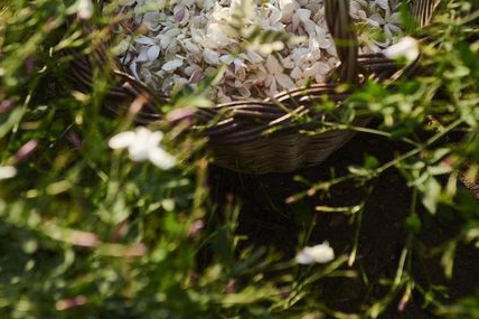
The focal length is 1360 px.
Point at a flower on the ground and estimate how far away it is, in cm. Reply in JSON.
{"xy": [143, 147], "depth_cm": 87.9}
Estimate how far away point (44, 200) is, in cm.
86.8
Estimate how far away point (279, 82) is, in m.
1.11
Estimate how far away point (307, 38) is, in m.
1.12
